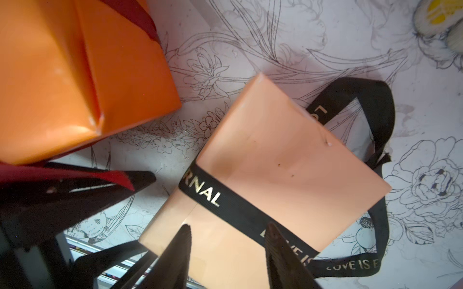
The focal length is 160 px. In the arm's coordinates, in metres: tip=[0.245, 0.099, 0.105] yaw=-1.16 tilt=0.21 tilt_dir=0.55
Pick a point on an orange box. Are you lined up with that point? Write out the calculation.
Orange box: pixel (75, 75)
Where the gripper would land: (229, 199)
Offset right in the image ≈ -0.059 m
Offset up in the image ≈ 0.080 m
Image right, in the arm's axes = (cos(yaw), sin(yaw)) = (cos(-1.16), sin(-1.16)) = (0.399, -0.917)
Image up, in the arm's axes = (-sin(yaw), cos(yaw)) = (0.917, 0.399)
Move = offset right × image right + offset up × image up = -0.059 × (0.399, -0.917) + 0.080 × (0.917, 0.399) = (0.050, 0.086) m
Goal = tip + move = (0.245, 0.099) + (0.050, 0.086) = (0.295, 0.185) m
Distance to move = √(0.050² + 0.086²) = 0.099 m
Lined up (within 0.02 m)? 0.099 ≥ 0.02, so no
